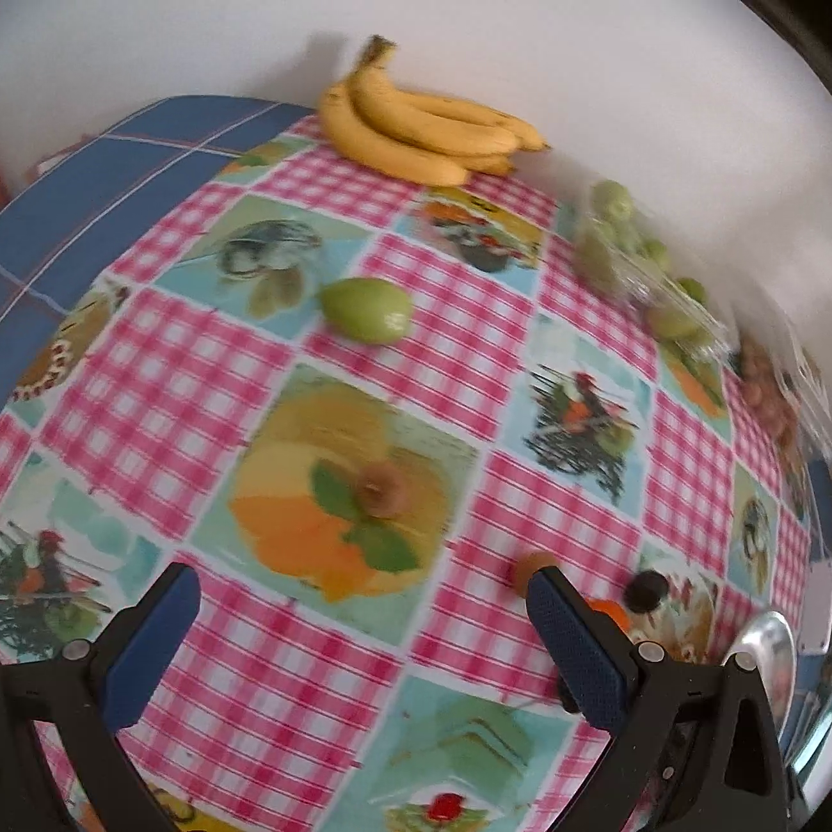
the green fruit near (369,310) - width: 49 millimetres.
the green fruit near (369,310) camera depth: 198 millimetres.
